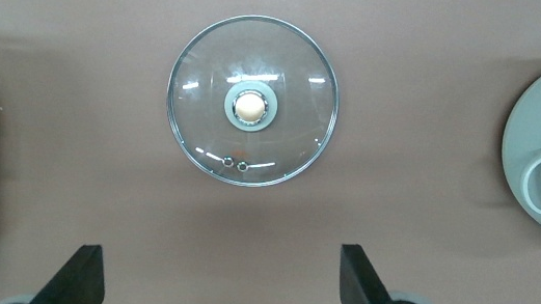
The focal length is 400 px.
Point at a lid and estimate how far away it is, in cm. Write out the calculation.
Pixel: (251, 101)
Edges: (167, 100), (337, 100)
Apparent size = 337 - 167 = 170 px
Actual size ≈ 24.2 cm
Distance from the camera = focal length · actual size / apparent size = 400 · 24.2 / 170 = 56.9 cm
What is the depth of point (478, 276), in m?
0.58
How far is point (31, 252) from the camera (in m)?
0.61
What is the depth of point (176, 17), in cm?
56.6
